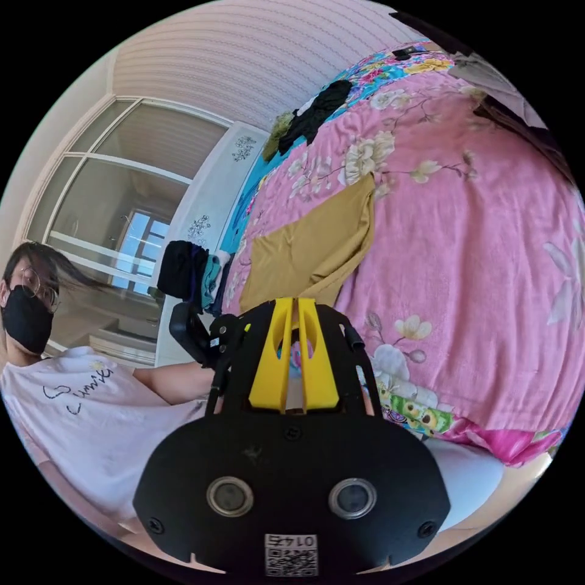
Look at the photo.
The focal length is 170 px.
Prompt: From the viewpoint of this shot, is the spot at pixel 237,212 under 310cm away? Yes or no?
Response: Yes.

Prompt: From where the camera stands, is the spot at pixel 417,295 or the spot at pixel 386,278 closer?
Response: The spot at pixel 417,295.

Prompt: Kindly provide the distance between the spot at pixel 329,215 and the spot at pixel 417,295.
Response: 28cm.

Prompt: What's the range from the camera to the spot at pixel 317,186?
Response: 47cm.

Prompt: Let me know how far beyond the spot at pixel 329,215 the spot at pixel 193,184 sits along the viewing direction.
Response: 92cm.

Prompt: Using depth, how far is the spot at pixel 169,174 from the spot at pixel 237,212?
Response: 90cm.

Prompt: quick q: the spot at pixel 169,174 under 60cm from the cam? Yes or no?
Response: No.

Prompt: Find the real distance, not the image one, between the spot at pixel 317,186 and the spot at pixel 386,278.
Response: 41cm.

